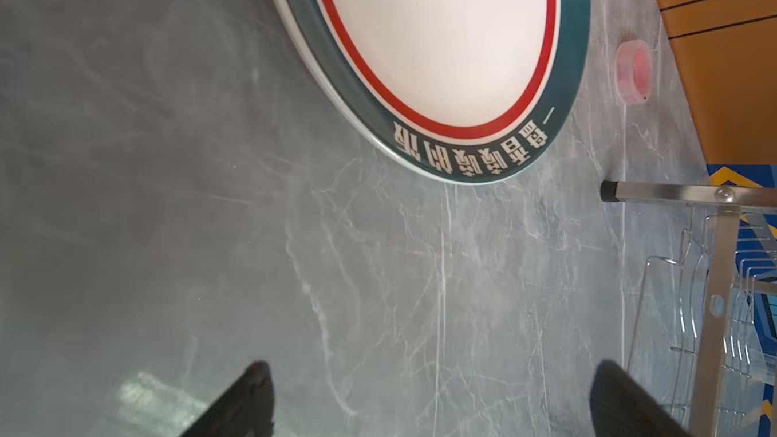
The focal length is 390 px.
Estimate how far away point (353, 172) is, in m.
0.16
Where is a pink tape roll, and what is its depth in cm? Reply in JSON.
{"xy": [633, 70], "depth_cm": 31.3}
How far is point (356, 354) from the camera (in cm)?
16.6
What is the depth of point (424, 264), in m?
0.19
